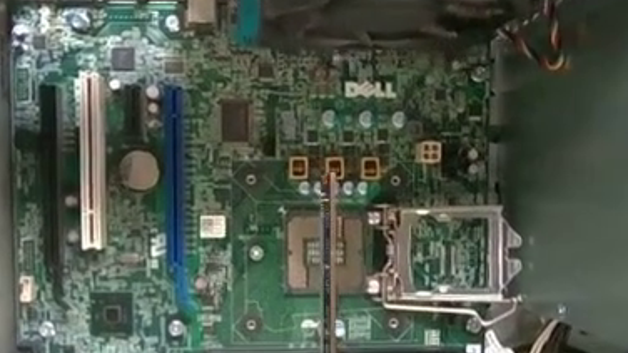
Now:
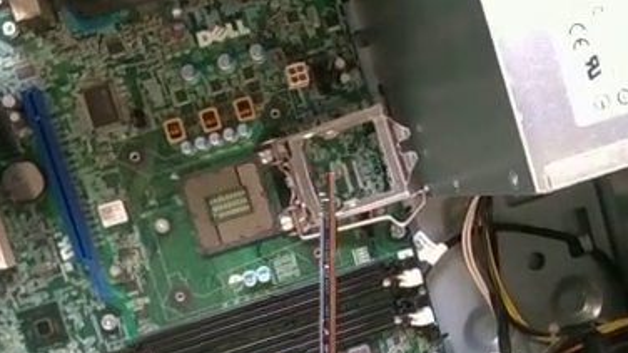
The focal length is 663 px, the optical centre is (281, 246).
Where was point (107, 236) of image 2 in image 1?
[200, 247]
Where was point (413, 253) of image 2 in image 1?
[481, 350]
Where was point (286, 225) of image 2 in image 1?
[372, 288]
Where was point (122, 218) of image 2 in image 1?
[220, 233]
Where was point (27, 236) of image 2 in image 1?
[124, 223]
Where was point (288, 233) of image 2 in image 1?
[371, 296]
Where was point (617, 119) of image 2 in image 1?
out of view
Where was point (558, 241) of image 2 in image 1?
out of view
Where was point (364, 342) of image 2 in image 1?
out of view
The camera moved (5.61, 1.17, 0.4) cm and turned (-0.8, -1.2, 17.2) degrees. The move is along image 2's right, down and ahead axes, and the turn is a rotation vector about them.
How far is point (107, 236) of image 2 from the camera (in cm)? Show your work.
Match in image 1: (200, 247)
Lens distortion: small
Without the rotation = (200, 247) rotated by (0.8, 1.2, -17.2) degrees = (216, 260)
Disparity in x = 216 - 107 = 109 px
Pixels from centre = 216 - 281 = -65 px
Depth = (focal length × move right - pixels from centre × move ahead) / disparity = (663 × 5.61 - (-65) × 0.4) / 109 = (3719.43 - (-26)) / 109 = 3745.43 / 109 = 34.4 cm
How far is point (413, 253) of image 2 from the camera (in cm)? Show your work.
Match in image 1: (481, 350)
Lens distortion: small
Without the rotation = (481, 350) rotated by (0.8, 1.2, -17.2) degrees = (516, 275)
Disparity in x = 516 - 413 = 103 px
Pixels from centre = 516 - 281 = 235 px
Depth = (focal length × move right - pixels from centre × move ahead) / disparity = (663 × 5.61 - 235 × 0.4) / 103 = (3719.43 - 94) / 103 = 3625.43 / 103 = 35.2 cm
